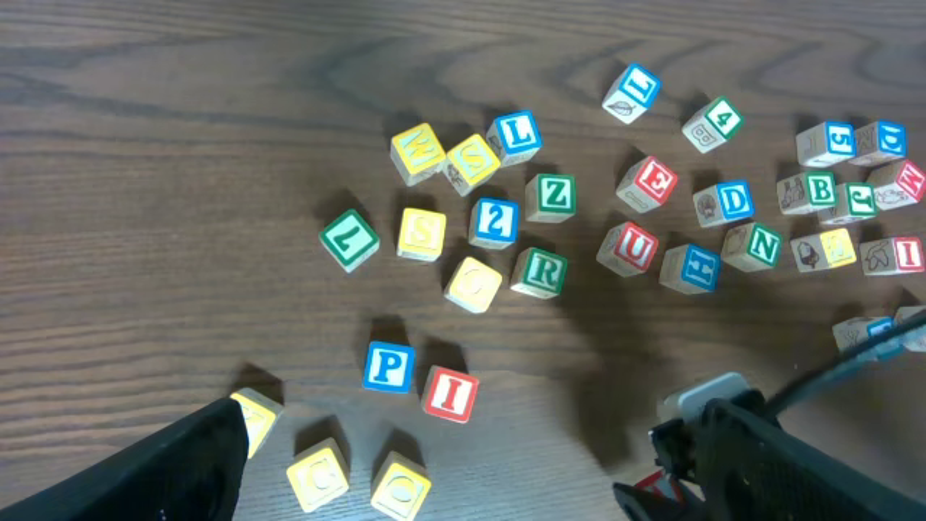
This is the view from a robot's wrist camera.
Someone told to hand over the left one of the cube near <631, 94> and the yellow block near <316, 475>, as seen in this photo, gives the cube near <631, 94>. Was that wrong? yes
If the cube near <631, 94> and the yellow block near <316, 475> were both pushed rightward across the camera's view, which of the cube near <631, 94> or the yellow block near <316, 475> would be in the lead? the cube
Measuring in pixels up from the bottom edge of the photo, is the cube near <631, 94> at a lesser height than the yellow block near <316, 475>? no
